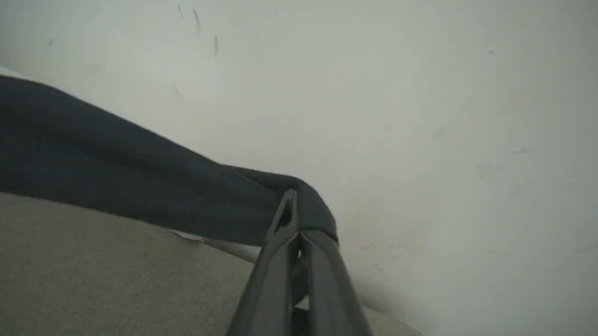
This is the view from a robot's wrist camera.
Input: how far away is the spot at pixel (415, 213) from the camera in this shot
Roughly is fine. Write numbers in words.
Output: Ten inches.
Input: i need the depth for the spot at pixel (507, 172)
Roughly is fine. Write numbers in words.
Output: Eight inches.
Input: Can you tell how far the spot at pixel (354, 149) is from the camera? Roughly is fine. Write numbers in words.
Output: Nine inches.
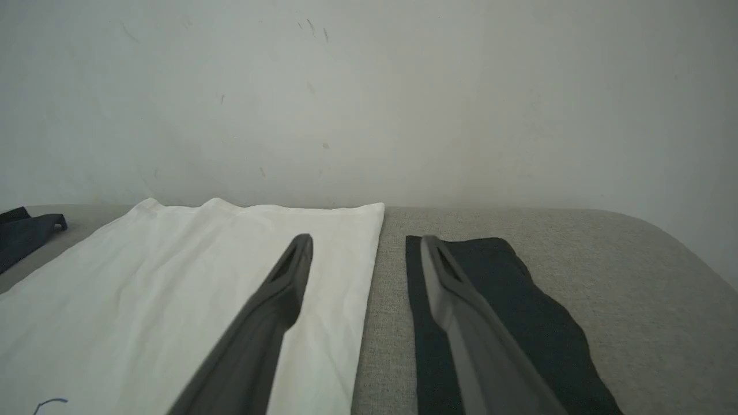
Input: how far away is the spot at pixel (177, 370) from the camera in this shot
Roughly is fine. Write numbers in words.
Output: Seven inches.
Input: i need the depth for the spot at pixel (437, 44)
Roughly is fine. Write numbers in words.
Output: Fourteen inches.
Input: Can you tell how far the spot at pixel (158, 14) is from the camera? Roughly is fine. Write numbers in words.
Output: Fifteen inches.
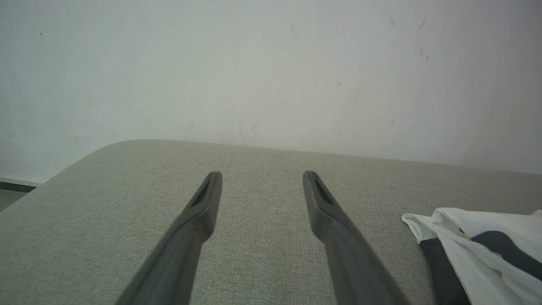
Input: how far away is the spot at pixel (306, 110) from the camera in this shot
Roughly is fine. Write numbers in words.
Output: Twenty-one inches.
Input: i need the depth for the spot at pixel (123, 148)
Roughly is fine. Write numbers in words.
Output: Sixteen inches.
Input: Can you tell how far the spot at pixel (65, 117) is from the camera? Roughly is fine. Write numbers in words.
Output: Twenty-four inches.
